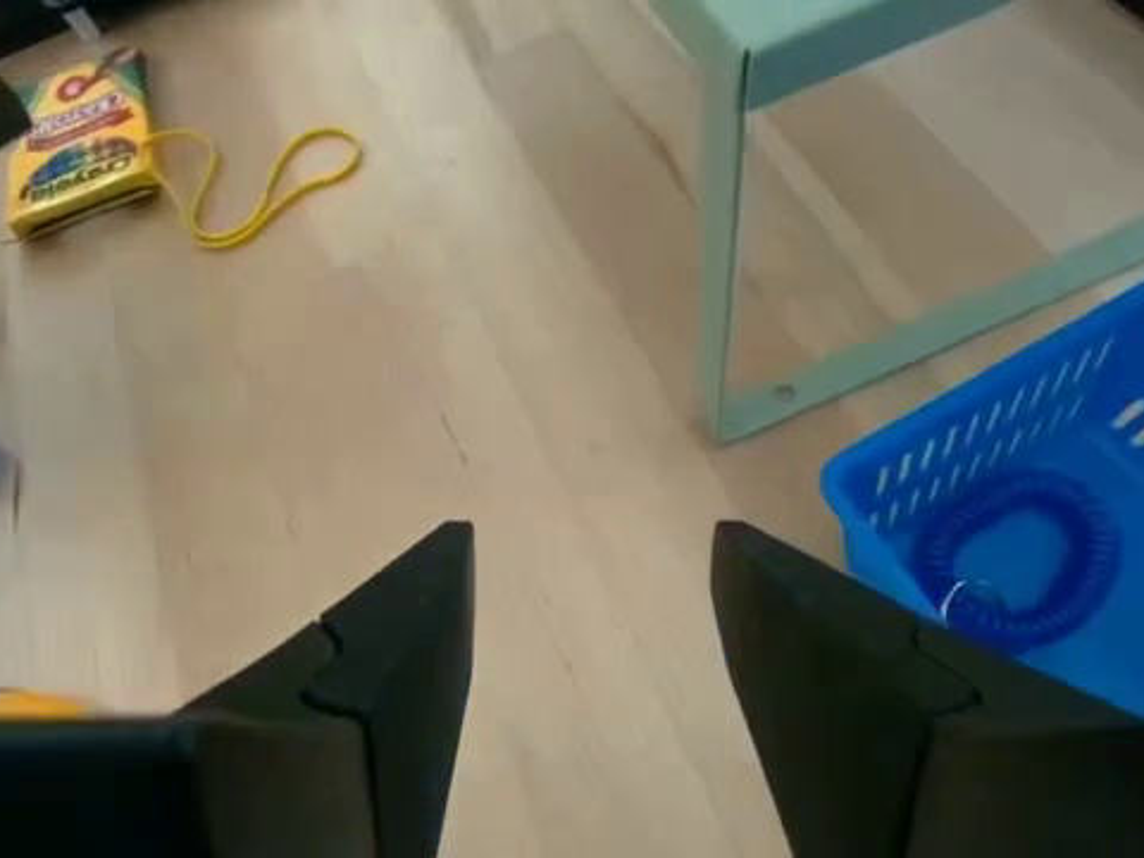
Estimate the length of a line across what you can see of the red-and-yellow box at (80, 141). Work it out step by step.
Actual size ≈ 7.0 cm
Edges: (11, 167), (147, 117)
Size in the image = √((147 - 11)² + (167 - 117)²) = 145 px
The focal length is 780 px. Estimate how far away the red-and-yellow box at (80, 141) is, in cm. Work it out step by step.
Distance from the camera = focal length · actual size / size in the image = 780 · 7.0 / 145 = 37.7 cm
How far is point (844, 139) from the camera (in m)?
0.305
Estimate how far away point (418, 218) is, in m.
0.325
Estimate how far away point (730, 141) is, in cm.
14.4
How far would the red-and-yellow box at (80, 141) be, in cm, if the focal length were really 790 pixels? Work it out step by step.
Distance from the camera = focal length · actual size / size in the image = 790 · 7.0 / 145 = 38.1 cm
